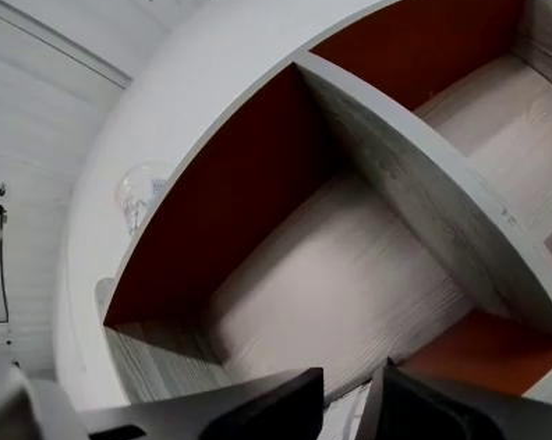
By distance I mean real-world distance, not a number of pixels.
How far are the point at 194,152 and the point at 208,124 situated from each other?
0.31 meters

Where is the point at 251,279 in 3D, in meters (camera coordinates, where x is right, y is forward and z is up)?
(-0.032, 0.258, -0.071)

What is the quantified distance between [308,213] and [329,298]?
9.7 cm

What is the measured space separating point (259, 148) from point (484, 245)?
0.16 m

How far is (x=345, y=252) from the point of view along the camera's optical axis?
203 millimetres

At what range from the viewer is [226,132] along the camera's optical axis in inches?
5.74

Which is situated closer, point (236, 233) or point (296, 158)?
point (296, 158)

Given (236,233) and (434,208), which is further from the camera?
(236,233)

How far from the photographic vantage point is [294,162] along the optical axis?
0.19 meters

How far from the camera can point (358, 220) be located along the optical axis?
204 millimetres

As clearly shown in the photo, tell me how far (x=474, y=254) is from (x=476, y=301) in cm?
8.5

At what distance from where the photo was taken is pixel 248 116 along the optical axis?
14.3 centimetres

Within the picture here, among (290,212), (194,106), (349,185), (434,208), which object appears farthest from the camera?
(194,106)

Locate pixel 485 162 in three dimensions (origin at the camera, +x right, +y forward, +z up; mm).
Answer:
(200, 147, 73)

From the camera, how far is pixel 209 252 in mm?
228

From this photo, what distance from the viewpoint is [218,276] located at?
267 millimetres

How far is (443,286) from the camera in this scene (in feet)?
0.46

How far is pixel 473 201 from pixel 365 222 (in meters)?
0.15

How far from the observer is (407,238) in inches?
6.79

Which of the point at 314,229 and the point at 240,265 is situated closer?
the point at 314,229

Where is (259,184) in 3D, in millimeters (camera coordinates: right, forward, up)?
(-14, 195, 31)

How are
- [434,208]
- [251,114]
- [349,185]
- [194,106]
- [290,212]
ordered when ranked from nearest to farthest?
[434,208], [251,114], [349,185], [290,212], [194,106]

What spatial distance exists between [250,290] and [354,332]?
13.5 centimetres
